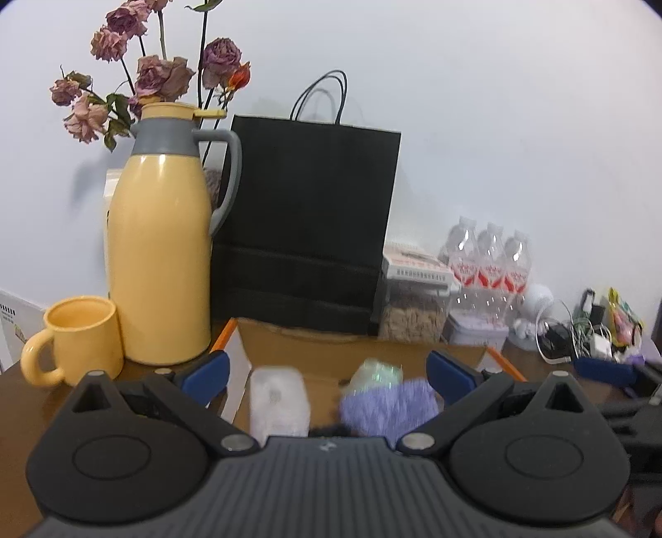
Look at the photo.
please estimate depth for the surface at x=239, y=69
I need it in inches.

approx. 11.3 inches

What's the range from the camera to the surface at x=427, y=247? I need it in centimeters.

approx. 56.4 centimeters

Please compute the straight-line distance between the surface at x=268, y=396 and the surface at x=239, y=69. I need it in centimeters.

approx. 33.9 centimeters

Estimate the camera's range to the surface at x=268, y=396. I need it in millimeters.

approx. 212 millimeters

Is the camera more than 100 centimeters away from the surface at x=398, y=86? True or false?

false

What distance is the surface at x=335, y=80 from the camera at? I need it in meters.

approx. 0.481 meters

